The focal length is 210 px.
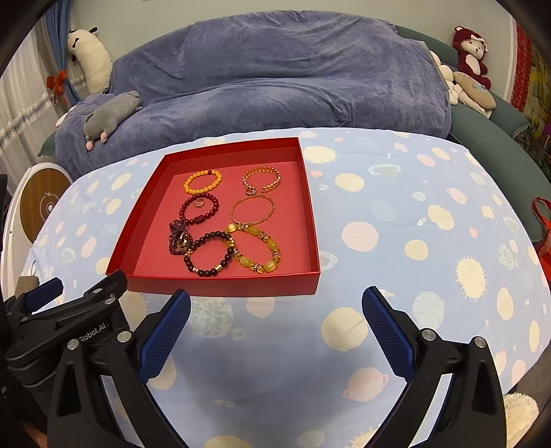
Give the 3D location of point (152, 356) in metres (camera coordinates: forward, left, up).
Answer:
(0.057, 0.044, -0.044)

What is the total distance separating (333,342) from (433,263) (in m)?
0.160

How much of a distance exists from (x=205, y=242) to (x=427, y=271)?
0.924 ft

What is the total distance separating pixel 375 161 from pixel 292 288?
0.959ft

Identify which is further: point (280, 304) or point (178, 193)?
point (178, 193)

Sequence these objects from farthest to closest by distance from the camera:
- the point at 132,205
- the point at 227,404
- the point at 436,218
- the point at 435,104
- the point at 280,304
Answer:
the point at 435,104 > the point at 132,205 > the point at 436,218 > the point at 280,304 > the point at 227,404

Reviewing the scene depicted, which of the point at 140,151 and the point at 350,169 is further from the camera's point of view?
the point at 140,151

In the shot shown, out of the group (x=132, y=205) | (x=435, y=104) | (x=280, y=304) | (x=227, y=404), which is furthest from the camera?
(x=435, y=104)

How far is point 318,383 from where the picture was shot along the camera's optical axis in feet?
0.509

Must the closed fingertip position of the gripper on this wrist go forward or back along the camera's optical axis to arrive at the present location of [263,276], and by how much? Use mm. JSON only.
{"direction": "forward", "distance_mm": 48}

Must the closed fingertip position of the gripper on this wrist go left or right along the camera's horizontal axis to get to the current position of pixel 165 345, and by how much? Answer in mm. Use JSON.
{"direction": "left", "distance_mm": 46}

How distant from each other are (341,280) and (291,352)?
91 millimetres

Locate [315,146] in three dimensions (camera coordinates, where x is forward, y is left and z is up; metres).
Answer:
(0.388, -0.075, 0.166)

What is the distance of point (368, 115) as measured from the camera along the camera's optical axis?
755mm

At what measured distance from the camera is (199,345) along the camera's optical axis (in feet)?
0.606

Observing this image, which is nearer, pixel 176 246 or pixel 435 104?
pixel 176 246

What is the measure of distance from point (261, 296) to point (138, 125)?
1.043m

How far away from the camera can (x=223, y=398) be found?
0.150 metres

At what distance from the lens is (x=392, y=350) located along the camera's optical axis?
6.6cm

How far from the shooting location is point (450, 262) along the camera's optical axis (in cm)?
20.9

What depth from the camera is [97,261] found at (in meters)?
0.256

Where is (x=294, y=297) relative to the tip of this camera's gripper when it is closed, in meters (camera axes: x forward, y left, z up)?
(0.082, -0.017, -0.030)

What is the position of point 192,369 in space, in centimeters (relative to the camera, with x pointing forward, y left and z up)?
(16.8, 8.4, -13.6)

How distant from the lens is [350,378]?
0.502 feet

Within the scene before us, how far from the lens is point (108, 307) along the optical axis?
0.249 ft

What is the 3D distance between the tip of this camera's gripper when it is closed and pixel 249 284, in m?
0.065

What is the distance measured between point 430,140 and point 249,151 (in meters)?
0.460
